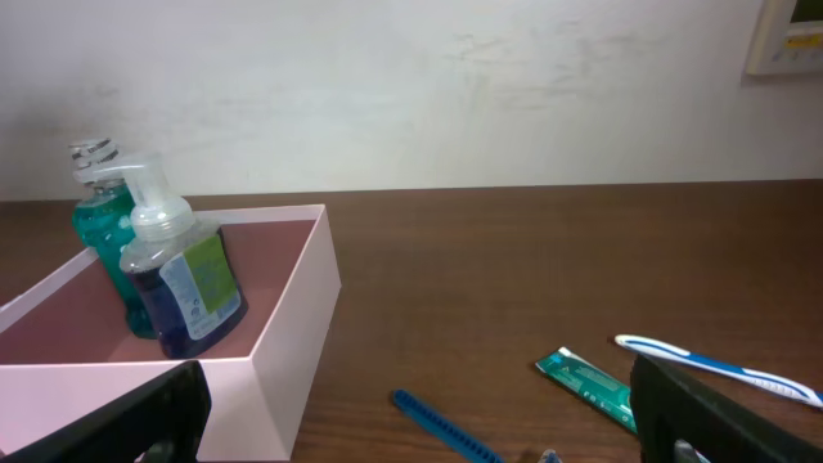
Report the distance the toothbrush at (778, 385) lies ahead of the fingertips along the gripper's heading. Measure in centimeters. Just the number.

13.8

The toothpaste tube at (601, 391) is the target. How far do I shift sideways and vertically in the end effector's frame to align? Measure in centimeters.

right by 12.8; down by 14.2

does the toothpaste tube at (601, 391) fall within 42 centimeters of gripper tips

yes

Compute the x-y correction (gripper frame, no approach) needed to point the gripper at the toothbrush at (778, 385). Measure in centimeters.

right by 24.6; down by 13.7

